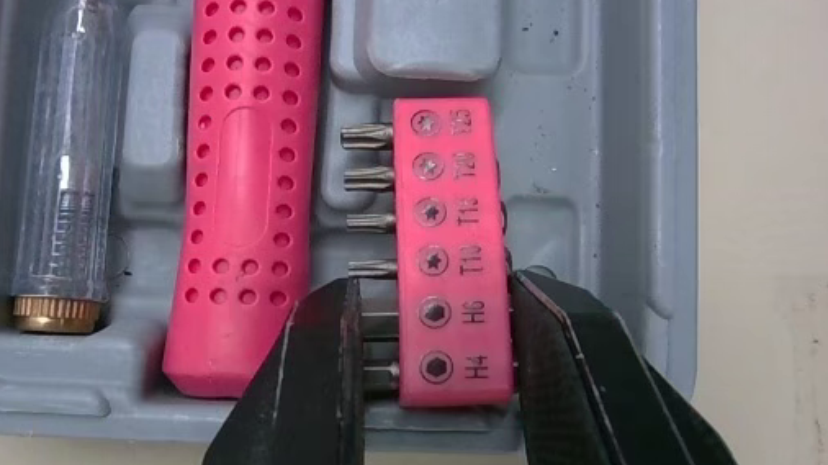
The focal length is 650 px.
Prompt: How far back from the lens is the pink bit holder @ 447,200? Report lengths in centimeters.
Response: 10.0cm.

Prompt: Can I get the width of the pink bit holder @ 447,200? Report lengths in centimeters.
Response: 1.6cm.

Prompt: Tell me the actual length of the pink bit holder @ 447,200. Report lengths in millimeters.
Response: 48mm.

